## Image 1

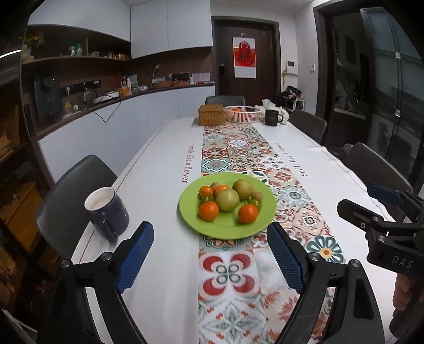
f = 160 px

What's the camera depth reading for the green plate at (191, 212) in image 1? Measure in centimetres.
around 34.4 cm
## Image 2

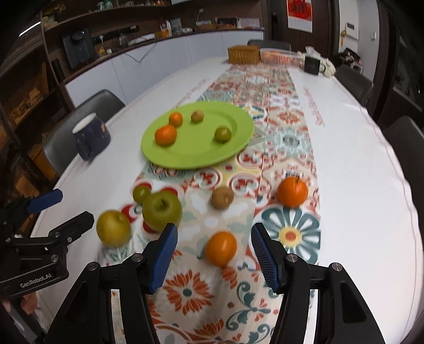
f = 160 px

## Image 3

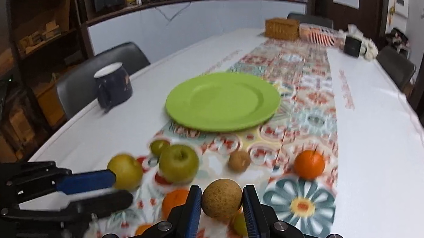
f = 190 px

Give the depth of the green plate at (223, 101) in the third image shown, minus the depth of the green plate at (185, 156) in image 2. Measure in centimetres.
10.2 cm
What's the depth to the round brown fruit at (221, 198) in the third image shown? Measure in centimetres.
around 10.8 cm
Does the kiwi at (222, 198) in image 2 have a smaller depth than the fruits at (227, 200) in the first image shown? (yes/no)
yes
